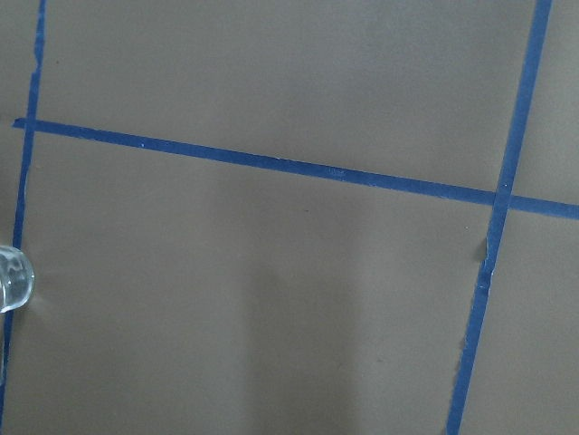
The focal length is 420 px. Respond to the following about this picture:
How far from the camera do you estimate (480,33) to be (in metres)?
0.302

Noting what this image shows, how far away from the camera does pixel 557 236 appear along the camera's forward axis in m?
0.300

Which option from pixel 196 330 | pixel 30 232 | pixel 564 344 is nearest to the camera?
pixel 564 344

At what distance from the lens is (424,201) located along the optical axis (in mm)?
316

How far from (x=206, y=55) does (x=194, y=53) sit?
0.037 ft

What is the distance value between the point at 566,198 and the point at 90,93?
1.274 feet

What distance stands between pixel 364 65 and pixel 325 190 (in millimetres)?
99

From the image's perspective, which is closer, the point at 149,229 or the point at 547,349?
the point at 547,349

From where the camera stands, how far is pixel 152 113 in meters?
0.353

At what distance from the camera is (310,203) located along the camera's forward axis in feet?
1.090

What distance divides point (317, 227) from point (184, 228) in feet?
0.374

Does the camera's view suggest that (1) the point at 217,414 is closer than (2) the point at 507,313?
No

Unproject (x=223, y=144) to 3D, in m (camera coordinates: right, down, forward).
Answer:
(-0.055, -0.059, 0.343)

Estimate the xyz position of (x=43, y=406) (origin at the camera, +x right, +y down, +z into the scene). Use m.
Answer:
(-0.232, 0.179, 0.391)

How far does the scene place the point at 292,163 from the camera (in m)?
0.333

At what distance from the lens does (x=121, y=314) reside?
37.0 cm

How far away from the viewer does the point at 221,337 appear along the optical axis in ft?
1.159

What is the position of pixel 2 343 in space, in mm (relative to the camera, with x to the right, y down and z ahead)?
(-274, 121, 395)

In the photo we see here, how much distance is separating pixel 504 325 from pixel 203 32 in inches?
12.88

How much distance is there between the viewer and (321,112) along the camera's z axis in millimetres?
327

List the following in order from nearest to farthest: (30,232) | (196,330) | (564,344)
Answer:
(564,344), (196,330), (30,232)

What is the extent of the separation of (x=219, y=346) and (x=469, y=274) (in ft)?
0.686

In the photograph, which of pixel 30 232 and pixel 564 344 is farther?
pixel 30 232
